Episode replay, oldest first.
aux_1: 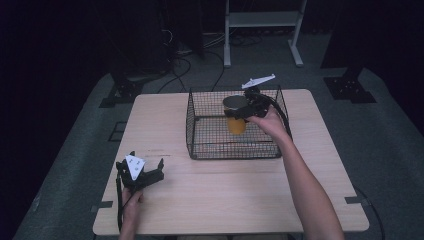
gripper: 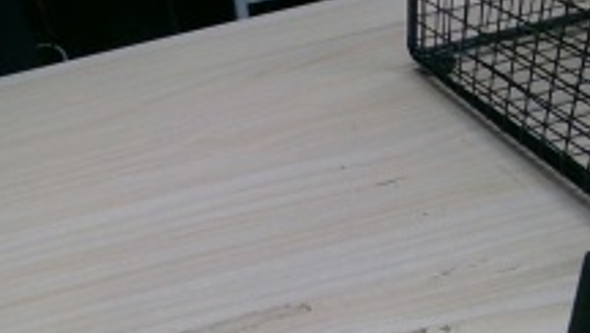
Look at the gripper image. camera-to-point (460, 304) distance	196 mm
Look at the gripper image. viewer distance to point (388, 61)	373 mm
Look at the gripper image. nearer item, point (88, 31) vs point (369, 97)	point (369, 97)
